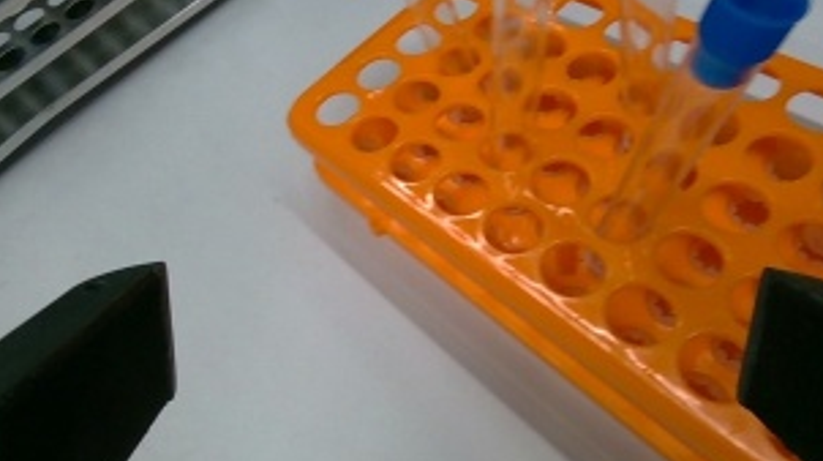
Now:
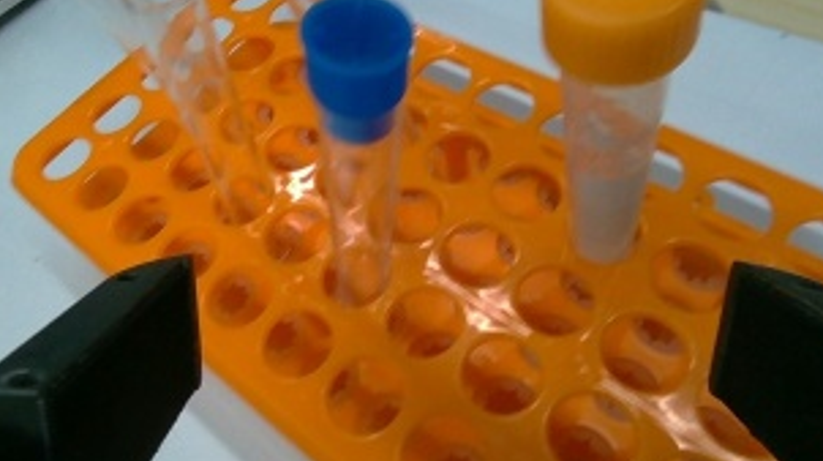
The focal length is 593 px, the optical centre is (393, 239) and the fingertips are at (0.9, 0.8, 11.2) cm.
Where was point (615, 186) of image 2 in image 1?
out of view
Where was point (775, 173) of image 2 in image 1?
out of view
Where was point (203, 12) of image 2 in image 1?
out of view
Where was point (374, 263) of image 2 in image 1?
[660, 200]
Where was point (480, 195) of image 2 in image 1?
[735, 158]
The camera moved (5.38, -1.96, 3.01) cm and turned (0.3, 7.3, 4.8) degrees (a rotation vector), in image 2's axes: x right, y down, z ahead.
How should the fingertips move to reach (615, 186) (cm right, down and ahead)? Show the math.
In image 1: out of view, so can't triangulate
Depth by eye ≈ 11.2 cm
Right of the camera = (x - centre x) * depth / focal length = (615 - 393) * 11.2 / 593 = 4.2 cm
Down from the camera = (y - centre y) * depth / focal length = (186 - 239) * 11.2 / 593 = -1.0 cm
From the fingertips = (right, down, depth) - fingertips = (4.2, -1.0, 11.2) - (0.9, 0.8, 11.2) = (3.3, -1.8, 0.0) cm
Between the fingers? maybe
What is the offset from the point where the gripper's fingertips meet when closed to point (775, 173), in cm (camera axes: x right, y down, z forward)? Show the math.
In image 1: out of view, so can't triangulate
Depth by eye ≈ 14.8 cm
Right of the camera = (x - centre x) * depth / focal length = (775 - 393) * 14.8 / 593 = 9.5 cm
Down from the camera = (y - centre y) * depth / focal length = (173 - 239) * 14.8 / 593 = -1.6 cm
From the fingertips = (right, down, depth) - fingertips = (9.5, -1.6, 14.8) - (0.9, 0.8, 11.2) = (8.6, -2.4, 3.6) cm
Between the fingers? no
